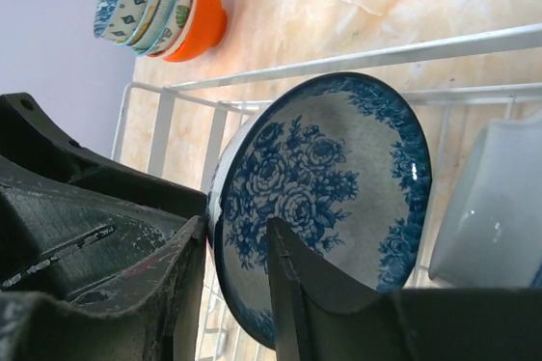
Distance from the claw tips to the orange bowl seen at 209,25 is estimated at 33.5 centimeters.
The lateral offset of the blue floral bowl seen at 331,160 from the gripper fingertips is 4.4 centimeters to the right.
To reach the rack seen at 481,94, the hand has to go right.
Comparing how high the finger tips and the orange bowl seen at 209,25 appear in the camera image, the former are lower.
